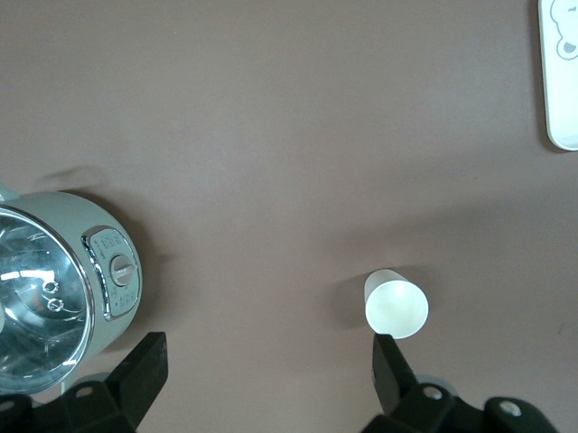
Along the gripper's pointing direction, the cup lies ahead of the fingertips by 0.260m.
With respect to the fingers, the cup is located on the right.
